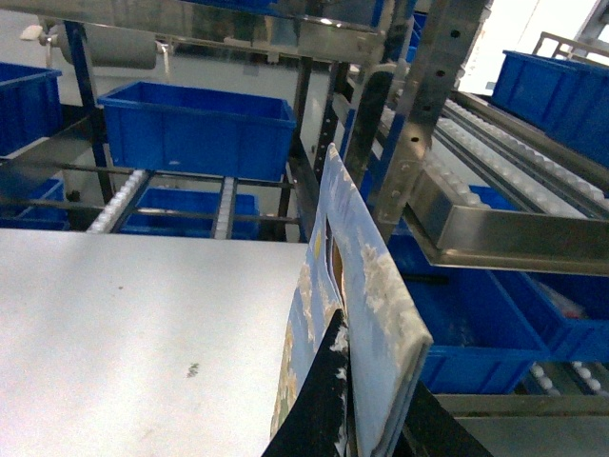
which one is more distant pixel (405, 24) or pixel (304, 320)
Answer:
pixel (405, 24)
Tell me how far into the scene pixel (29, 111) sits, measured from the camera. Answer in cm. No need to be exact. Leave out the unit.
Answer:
97
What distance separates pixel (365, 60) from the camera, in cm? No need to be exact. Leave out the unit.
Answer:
48
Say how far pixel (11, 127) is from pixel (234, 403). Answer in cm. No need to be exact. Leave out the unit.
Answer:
93
